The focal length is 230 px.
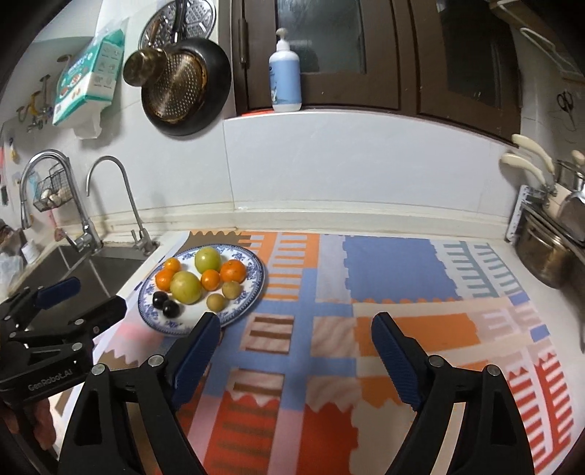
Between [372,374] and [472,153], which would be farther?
[472,153]

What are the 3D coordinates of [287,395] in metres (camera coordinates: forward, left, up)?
(0.196, 0.009, -0.147)

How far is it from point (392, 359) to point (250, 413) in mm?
173

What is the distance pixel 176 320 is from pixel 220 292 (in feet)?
0.272

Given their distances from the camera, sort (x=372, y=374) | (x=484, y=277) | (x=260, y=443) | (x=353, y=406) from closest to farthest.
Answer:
(x=260, y=443)
(x=353, y=406)
(x=372, y=374)
(x=484, y=277)

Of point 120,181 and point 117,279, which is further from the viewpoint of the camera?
point 120,181

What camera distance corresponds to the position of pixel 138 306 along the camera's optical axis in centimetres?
28.2

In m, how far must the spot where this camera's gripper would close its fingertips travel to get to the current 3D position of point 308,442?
0.142

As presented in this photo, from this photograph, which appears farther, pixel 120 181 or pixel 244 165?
pixel 120 181

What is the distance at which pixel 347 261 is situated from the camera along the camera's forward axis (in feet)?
1.252

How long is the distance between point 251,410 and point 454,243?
480mm

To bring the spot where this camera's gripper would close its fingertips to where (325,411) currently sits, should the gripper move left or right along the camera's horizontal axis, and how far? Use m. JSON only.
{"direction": "right", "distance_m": 0.028}

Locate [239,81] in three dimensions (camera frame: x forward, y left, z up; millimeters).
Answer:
(384, 126, 376)

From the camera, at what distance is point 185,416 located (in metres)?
0.168

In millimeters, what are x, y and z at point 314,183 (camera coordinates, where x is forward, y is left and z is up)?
(442, -38, 138)

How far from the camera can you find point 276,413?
180 mm

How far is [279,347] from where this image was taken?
248 millimetres

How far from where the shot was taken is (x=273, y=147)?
0.408 metres

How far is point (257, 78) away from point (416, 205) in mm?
447

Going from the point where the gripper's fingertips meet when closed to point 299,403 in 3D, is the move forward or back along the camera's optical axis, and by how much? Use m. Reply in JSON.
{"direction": "forward", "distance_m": 0.059}

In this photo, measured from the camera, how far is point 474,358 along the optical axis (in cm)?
19.5

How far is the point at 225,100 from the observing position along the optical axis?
1.158 ft

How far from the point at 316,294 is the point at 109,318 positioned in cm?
26.4

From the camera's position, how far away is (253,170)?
440mm

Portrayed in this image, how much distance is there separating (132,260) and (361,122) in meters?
0.591

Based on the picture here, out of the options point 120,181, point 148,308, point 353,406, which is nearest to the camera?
point 353,406

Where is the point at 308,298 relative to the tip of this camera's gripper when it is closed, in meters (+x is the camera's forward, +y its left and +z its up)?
(0.187, -0.016, -0.031)
